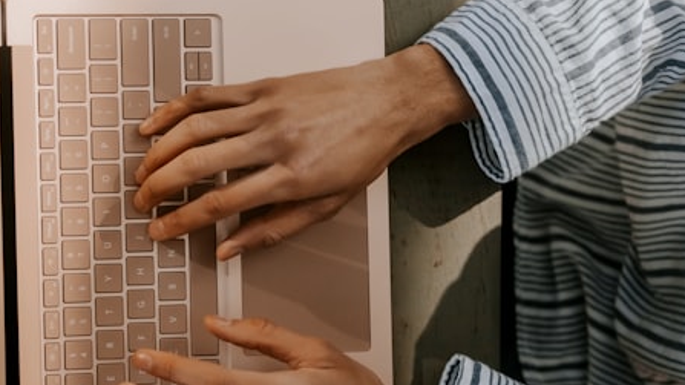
Guess how far the laptop keyboard at (74, 252) is from the lens. Answer in mm. Roughly is fine.
Answer:
723
What's the distance from my viewpoint to the spacebar key? Answer in mm. Roughly is fine.
Answer:
733
How far away from the viewer does the spot at pixel (458, 177) sit? Answer in mm. Roughly is fine.
Answer:
777
